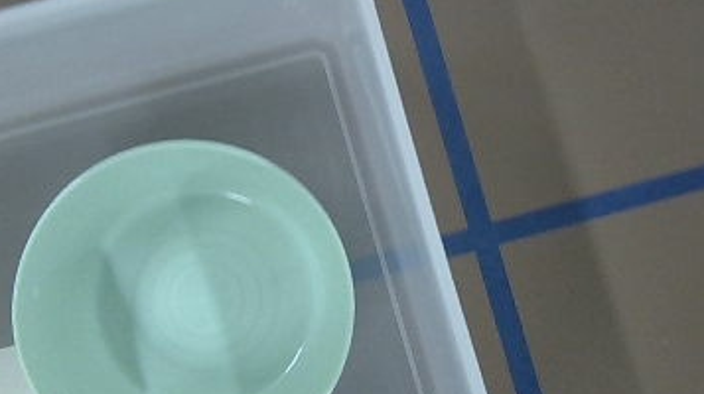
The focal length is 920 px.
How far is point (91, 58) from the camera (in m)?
0.35
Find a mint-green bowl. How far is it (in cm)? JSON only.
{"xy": [186, 296], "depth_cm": 36.4}
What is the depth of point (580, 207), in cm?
37.5
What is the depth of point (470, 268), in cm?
37.2
